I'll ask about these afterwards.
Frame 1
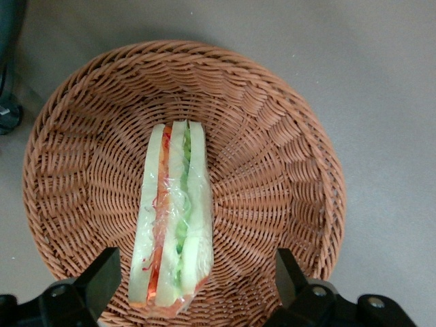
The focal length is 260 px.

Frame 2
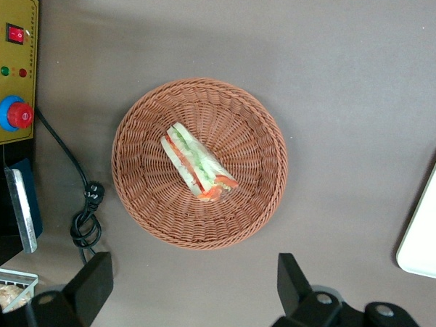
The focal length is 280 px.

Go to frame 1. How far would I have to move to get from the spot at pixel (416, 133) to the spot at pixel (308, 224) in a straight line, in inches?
5.3 in
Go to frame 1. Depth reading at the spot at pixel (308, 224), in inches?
9.5 in
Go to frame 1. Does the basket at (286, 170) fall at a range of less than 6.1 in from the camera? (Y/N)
N
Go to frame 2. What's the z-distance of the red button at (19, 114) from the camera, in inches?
17.8 in
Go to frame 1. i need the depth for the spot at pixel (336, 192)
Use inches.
8.4 in
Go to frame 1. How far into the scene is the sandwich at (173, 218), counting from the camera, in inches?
7.4 in
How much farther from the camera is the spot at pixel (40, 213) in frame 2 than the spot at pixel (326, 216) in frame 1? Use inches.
13.8 in
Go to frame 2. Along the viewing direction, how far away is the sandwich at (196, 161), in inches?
16.3 in
